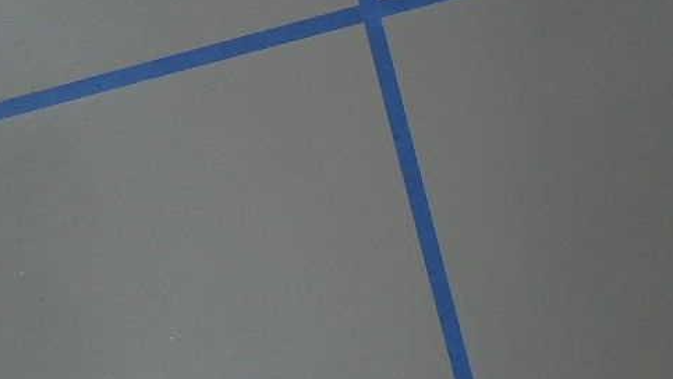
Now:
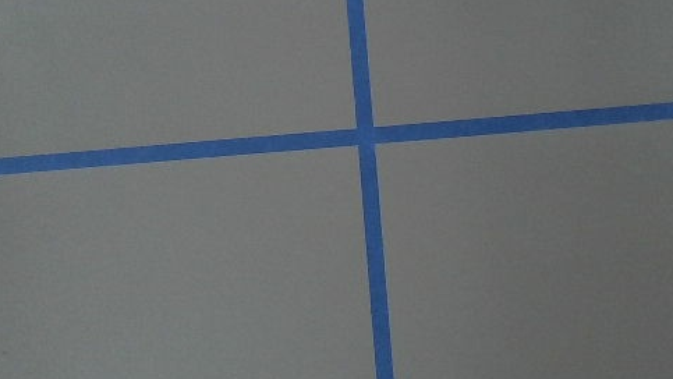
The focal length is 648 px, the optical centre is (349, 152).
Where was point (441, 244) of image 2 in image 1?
[465, 108]
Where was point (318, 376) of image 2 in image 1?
[363, 263]
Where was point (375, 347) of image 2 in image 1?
[415, 224]
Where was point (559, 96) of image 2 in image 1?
out of view
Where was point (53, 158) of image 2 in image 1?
[60, 90]
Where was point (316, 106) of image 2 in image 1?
out of view
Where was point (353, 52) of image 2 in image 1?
out of view
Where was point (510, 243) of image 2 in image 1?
[537, 95]
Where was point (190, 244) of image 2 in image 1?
[212, 153]
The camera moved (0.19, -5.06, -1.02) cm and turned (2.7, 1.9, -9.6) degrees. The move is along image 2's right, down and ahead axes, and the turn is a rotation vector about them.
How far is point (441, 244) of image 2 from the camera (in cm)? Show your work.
In image 1: (465, 108)
Lens distortion: small
Without the rotation = (465, 108) rotated by (-2.7, -1.9, 9.6) degrees = (446, 157)
Parallax in y = 157 - 244 = -87 px
Pixels from centre = 157 - 152 = 5 px
Depth = (focal length × move down - pixels from centre × move ahead) / parallax = (648 × (-5.06) - 5 × (-1.02)) / (-87) = (-3278.88 - (-5.1)) / (-87) = -3273.78 / (-87) = 37.6 cm
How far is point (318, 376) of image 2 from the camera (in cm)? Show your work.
In image 1: (363, 263)
Lens distortion: small
Without the rotation = (363, 263) rotated by (-2.7, -1.9, 9.6) degrees = (320, 294)
Parallax in y = 294 - 376 = -82 px
Pixels from centre = 294 - 152 = 142 px
Depth = (focal length × move down - pixels from centre × move ahead) / parallax = (648 × (-5.06) - 142 × (-1.02)) / (-82) = (-3278.88 - (-144.84)) / (-82) = -3134.04 / (-82) = 38.2 cm
